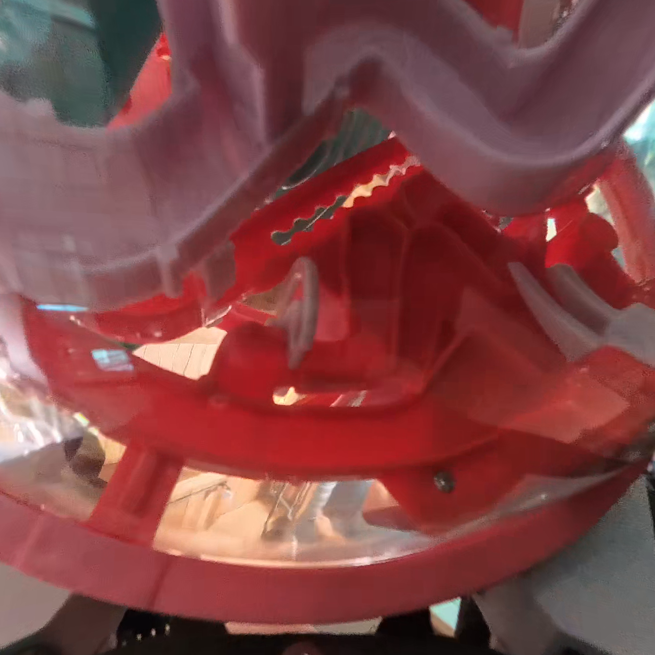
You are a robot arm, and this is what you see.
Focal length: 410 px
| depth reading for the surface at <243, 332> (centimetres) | 5.5 |
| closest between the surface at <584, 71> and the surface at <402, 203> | surface at <584, 71> |
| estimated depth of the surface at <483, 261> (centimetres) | 6.8 |
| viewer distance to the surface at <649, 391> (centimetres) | 5.9 |
